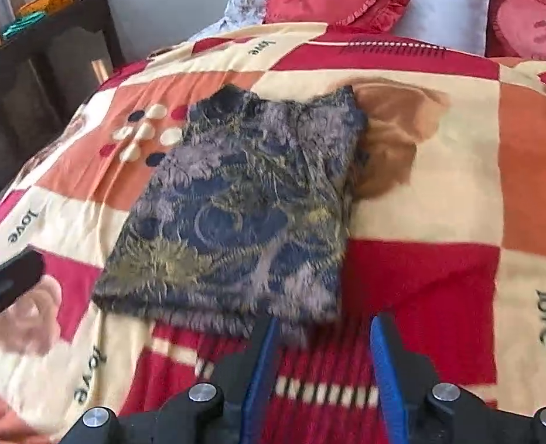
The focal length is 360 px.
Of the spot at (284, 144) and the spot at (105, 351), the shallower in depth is the spot at (105, 351).
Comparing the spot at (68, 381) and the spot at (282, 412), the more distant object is the spot at (68, 381).
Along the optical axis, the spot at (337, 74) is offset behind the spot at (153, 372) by 0.17 metres.
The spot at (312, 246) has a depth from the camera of 0.26 metres.
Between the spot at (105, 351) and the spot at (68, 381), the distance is 0.05 metres.
